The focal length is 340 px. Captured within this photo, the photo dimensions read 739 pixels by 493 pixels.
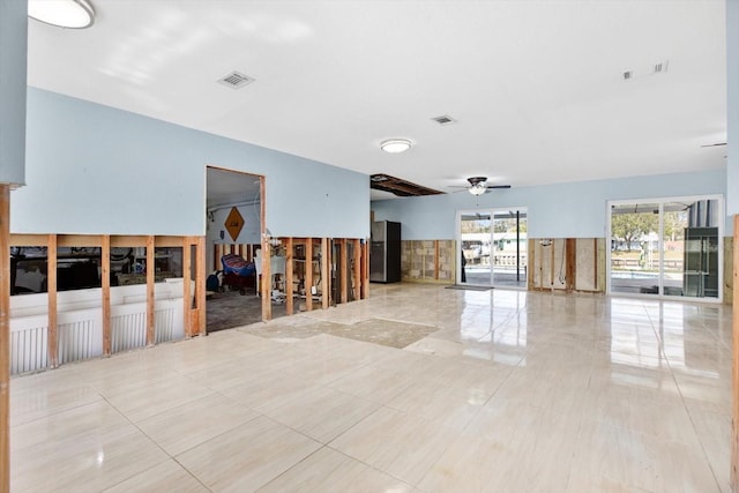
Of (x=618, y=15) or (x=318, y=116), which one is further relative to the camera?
(x=318, y=116)

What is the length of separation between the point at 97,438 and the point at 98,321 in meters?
2.08

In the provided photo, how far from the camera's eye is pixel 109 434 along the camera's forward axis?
2170 mm

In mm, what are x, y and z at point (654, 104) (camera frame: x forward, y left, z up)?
(3777, -3158, 1576)

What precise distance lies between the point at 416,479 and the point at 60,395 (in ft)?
9.52

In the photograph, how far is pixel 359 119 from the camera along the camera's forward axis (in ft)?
14.0

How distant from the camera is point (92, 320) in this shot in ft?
12.1

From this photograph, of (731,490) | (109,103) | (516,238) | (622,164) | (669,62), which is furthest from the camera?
(516,238)

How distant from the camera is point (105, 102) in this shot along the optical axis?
365 centimetres

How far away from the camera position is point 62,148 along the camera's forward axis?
3443mm

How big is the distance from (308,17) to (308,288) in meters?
4.43

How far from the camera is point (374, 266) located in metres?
10.5

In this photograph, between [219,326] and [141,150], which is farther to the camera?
[219,326]

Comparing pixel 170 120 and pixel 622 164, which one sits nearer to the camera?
pixel 170 120

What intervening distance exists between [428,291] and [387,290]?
1074 millimetres

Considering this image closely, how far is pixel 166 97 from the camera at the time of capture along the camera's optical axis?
3557 millimetres

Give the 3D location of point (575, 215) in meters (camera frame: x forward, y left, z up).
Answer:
(8.35, -5.06, 0.76)

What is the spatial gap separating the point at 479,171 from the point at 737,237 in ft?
19.0

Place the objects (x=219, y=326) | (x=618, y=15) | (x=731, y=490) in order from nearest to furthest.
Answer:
(x=731, y=490), (x=618, y=15), (x=219, y=326)

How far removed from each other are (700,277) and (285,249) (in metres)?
8.58

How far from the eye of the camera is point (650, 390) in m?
2.78

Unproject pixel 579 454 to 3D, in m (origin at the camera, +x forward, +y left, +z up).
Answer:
(1.95, -1.20, -1.19)

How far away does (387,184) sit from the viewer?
8.49m
